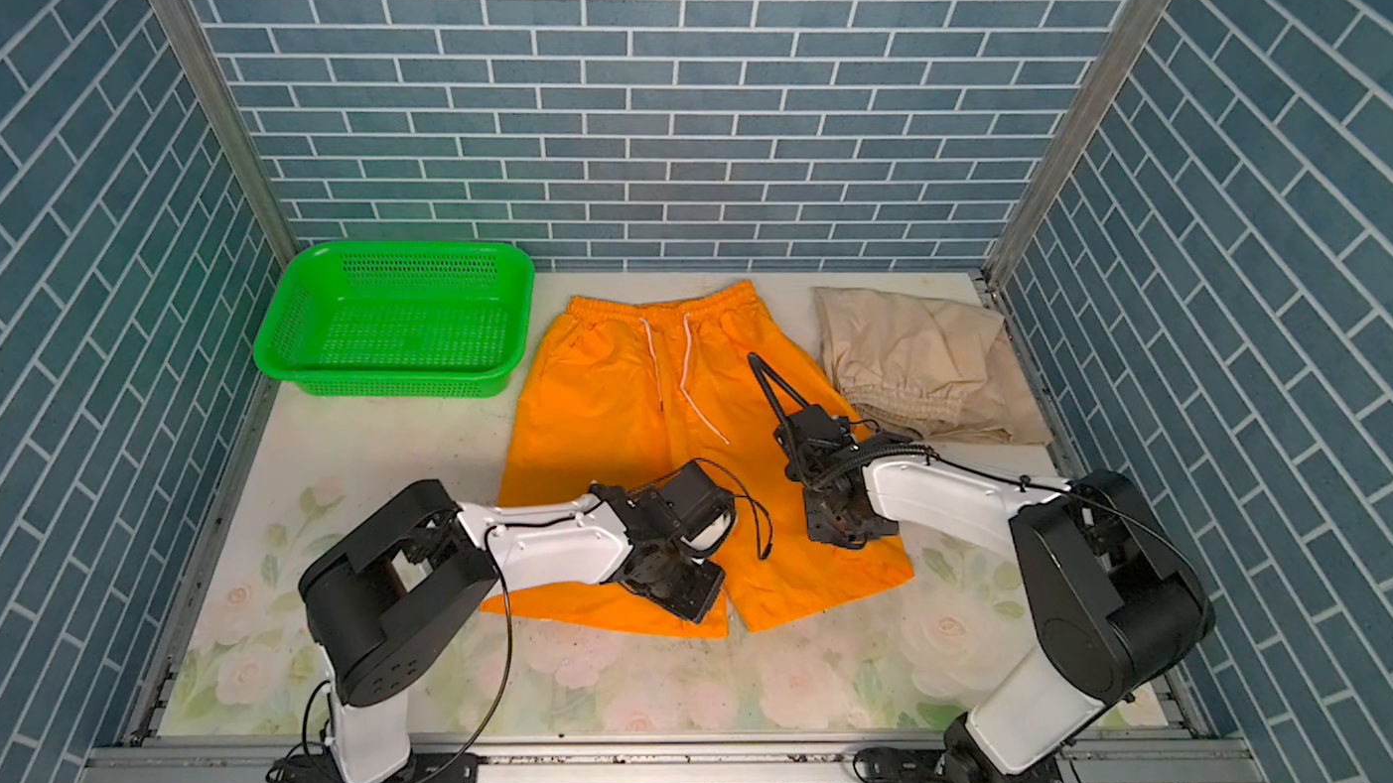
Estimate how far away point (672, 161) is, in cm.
111.6
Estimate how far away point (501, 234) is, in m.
1.222
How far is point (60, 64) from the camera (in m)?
0.748
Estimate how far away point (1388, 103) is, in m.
0.638
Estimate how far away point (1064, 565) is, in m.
0.478
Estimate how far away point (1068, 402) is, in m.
1.089
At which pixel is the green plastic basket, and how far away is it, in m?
(359, 320), 1.182 m
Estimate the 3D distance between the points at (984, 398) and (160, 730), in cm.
112.4
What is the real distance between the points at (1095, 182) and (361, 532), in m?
1.063
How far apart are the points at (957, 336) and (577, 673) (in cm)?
72.3
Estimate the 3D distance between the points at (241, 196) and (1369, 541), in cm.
139.1
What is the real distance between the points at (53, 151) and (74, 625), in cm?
48.5
